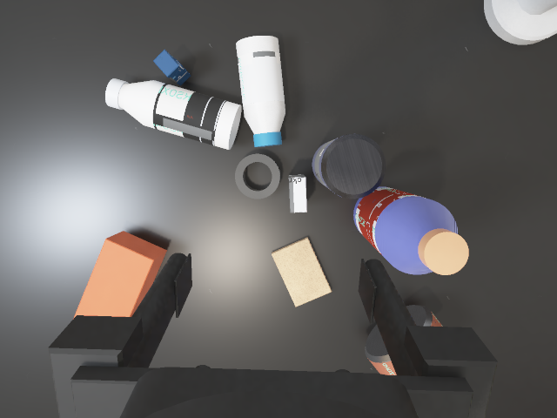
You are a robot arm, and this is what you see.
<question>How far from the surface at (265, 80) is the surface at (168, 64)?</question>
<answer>9.8 centimetres.</answer>
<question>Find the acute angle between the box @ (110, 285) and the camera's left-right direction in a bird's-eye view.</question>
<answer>66°.</answer>
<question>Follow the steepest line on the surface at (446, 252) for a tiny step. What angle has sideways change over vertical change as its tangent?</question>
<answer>90°.</answer>
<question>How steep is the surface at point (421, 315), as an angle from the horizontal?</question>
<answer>90°.</answer>
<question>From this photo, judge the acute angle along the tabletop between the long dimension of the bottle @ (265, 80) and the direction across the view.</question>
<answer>84°.</answer>
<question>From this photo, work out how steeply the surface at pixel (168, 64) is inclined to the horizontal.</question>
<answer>0°.</answer>
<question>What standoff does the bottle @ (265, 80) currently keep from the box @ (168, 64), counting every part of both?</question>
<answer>5.6 centimetres.</answer>
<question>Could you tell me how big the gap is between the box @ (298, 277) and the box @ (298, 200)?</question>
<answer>3.7 centimetres.</answer>
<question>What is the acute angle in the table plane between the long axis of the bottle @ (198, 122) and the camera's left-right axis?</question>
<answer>16°.</answer>
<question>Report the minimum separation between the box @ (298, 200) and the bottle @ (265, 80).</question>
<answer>3.5 centimetres.</answer>
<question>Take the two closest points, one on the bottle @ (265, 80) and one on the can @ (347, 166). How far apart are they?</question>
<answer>3.7 centimetres.</answer>
